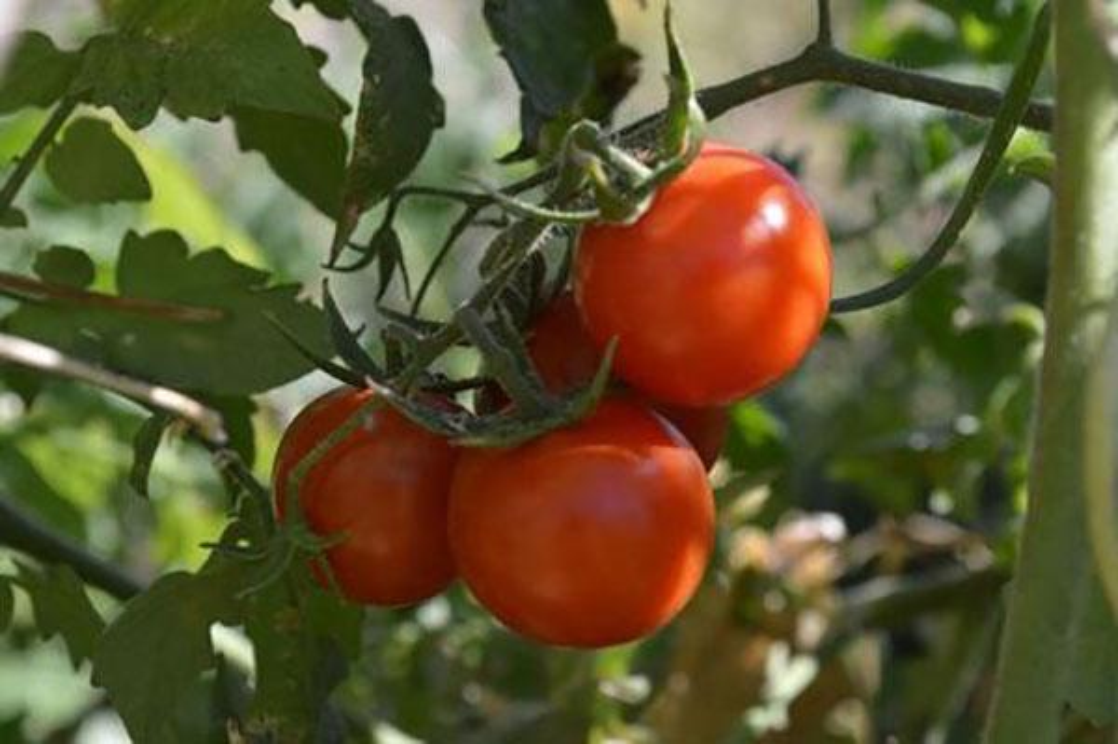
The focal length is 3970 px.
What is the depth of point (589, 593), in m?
0.604
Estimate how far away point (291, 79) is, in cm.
66.1
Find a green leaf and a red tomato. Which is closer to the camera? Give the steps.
Green leaf: pixel (177, 340), depth: about 70.9 cm
Red tomato: pixel (584, 528), depth: about 60.4 cm
Comparison: 60.4 < 70.9
Answer: red tomato
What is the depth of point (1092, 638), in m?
0.592
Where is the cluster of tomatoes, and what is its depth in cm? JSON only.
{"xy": [610, 467], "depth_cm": 60.3}
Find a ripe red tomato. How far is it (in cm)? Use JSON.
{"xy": [708, 282], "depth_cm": 59.4}
